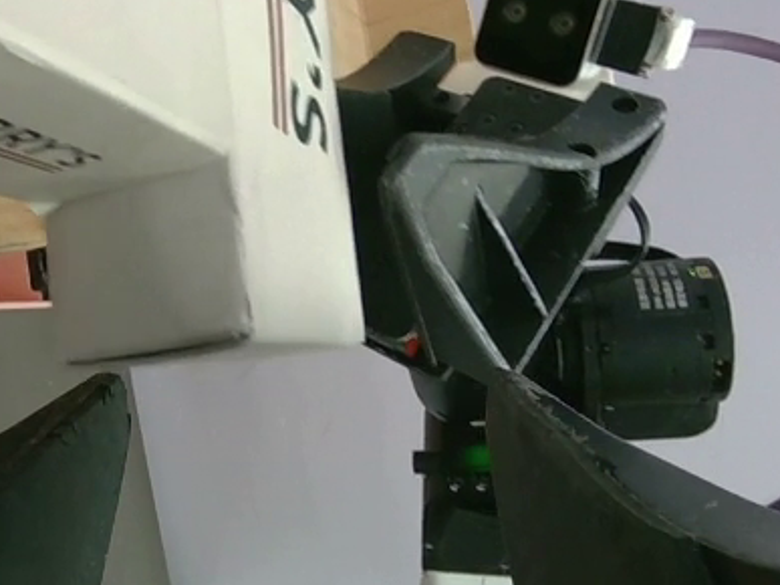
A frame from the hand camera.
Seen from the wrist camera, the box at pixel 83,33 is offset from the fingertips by 2.1 cm left.
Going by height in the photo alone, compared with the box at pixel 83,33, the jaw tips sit lower.
